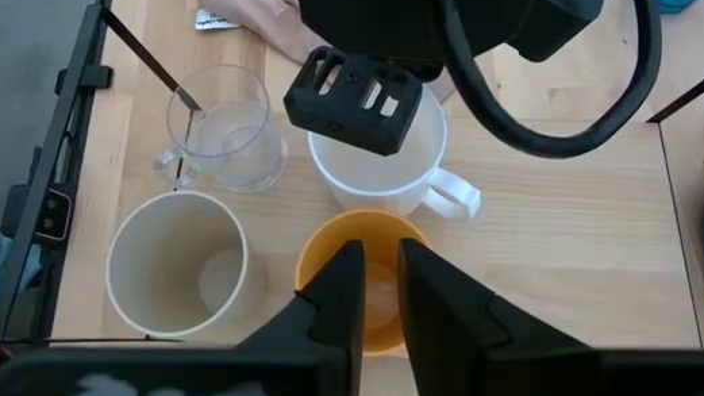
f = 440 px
Q: If a tool sweeps the beige cup @ 187,279 leftward in the camera image, does the beige cup @ 187,279 get closer to the orange cup @ 376,227?
A: no
Q: Slicing the image top to bottom at a point between the orange cup @ 376,227 and the beige cup @ 187,279, would the orange cup @ 376,227 be in the left or right half?
A: right
